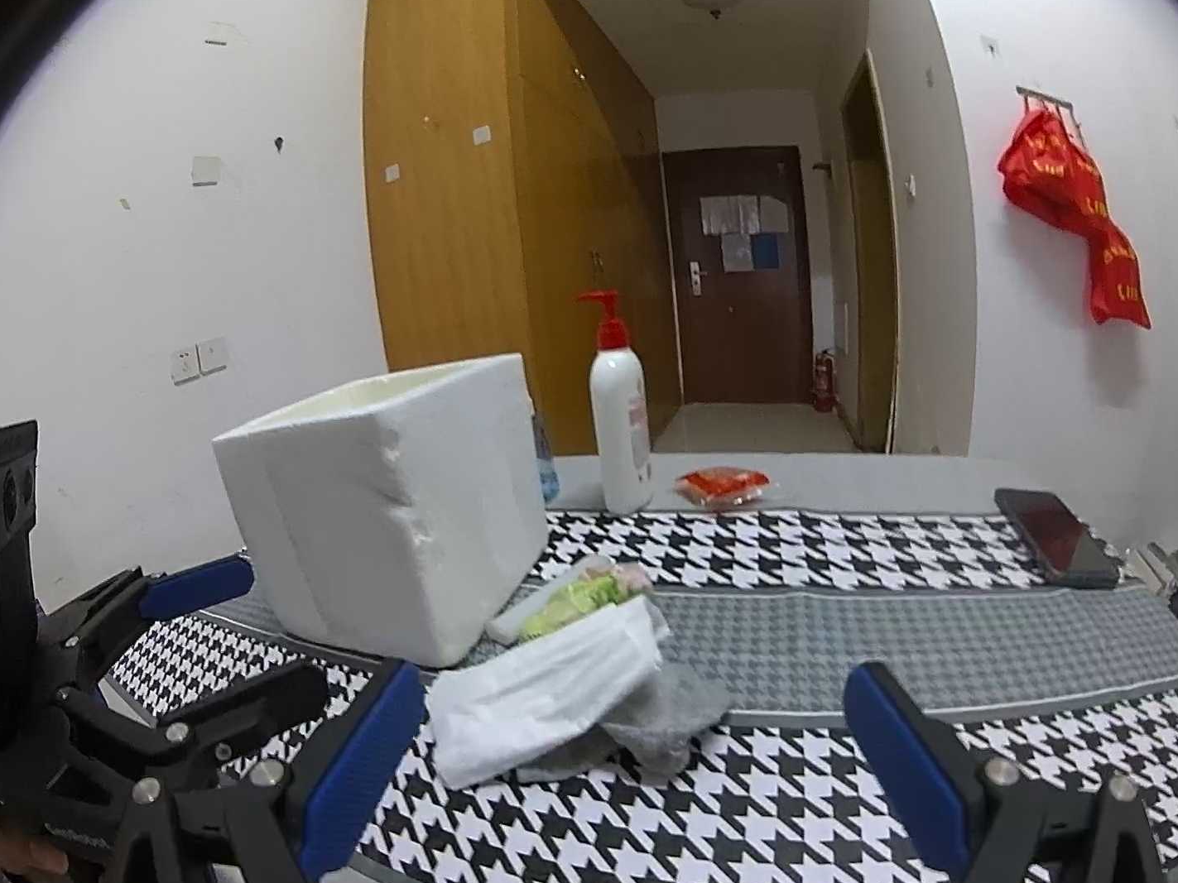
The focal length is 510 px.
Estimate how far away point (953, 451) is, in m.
1.287
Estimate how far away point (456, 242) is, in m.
1.359
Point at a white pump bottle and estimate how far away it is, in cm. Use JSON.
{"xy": [622, 427], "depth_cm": 43.0}
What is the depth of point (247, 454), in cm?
24.8
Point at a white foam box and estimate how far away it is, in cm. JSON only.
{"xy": [384, 501], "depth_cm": 23.9}
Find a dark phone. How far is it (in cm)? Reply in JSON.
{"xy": [1055, 539], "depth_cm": 31.4}
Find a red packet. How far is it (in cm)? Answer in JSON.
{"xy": [723, 485], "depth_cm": 44.7}
